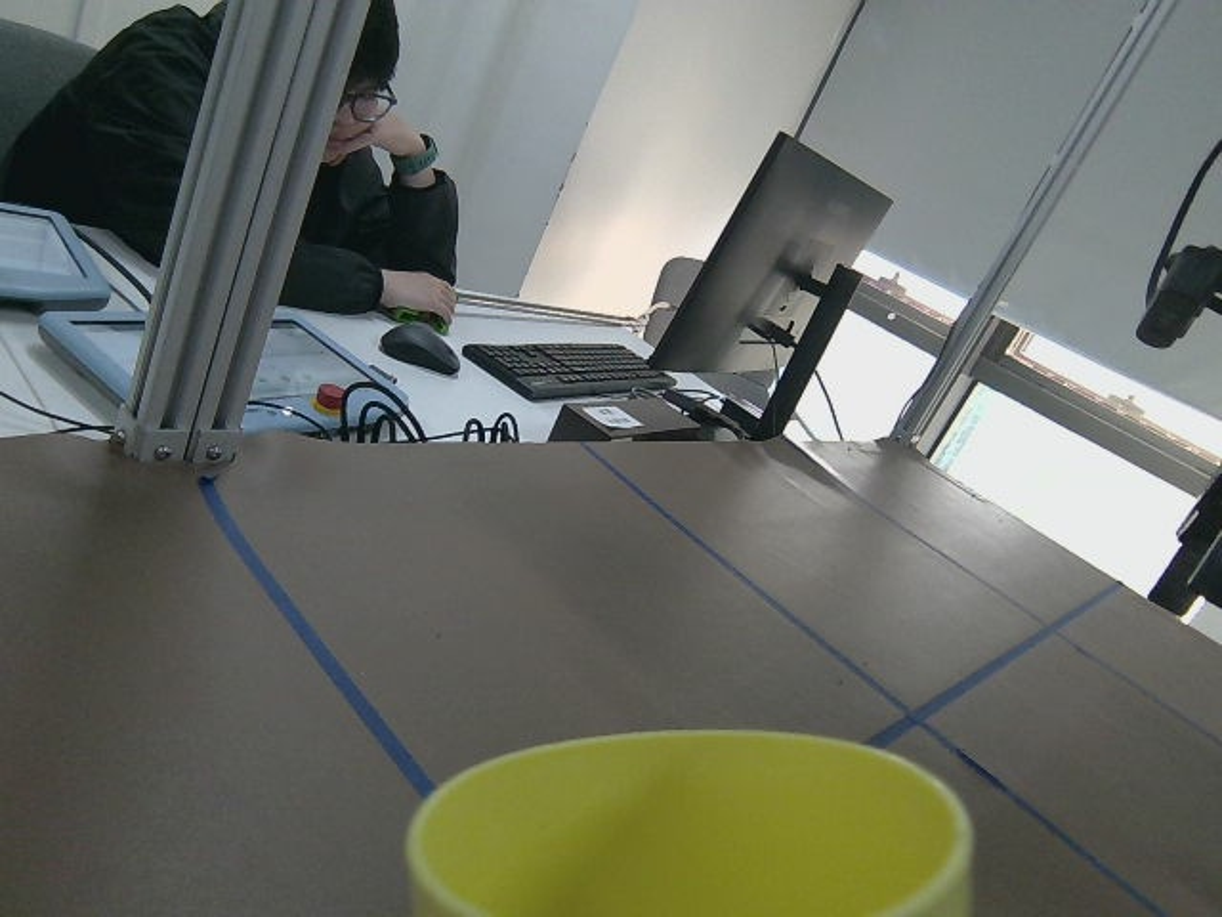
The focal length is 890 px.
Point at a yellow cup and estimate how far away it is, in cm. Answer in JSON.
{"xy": [646, 822], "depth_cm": 15.4}
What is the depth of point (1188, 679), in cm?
101.5
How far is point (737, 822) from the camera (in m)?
0.152
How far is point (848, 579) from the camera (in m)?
0.858
